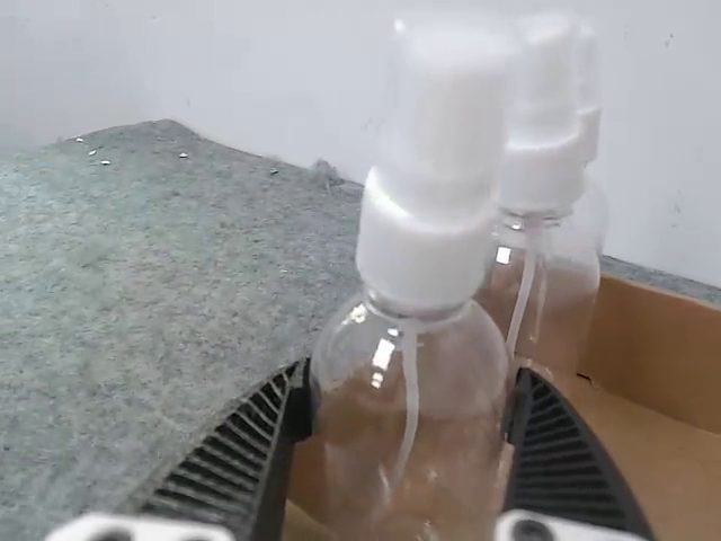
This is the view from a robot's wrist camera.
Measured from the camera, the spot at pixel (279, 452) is 3.6 inches away.
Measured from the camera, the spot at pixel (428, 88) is 2.6 inches away.
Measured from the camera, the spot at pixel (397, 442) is 3.8 inches away.
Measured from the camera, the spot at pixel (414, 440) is 3.7 inches away.
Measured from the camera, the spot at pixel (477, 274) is 3.3 inches away.
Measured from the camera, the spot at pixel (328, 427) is 4.1 inches away.
